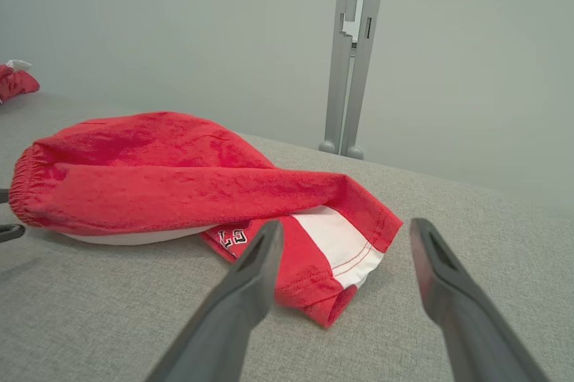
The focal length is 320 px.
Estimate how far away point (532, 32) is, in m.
0.539
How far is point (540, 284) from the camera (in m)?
0.291
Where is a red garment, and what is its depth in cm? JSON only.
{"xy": [143, 173], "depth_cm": 24.5}
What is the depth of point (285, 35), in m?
0.638
